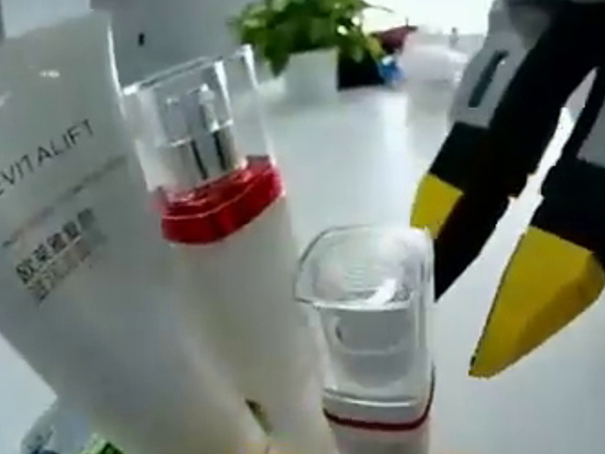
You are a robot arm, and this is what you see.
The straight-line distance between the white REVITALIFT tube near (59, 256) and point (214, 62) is 6.4 cm.
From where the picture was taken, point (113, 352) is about 7.7 cm away.
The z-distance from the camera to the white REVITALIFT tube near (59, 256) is 6.8 cm.
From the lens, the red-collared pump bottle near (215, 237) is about 10.4 cm away.
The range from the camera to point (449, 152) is 12.2 cm.
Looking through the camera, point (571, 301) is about 7.7 cm away.
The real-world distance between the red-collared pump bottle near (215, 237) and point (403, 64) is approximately 68.5 cm.
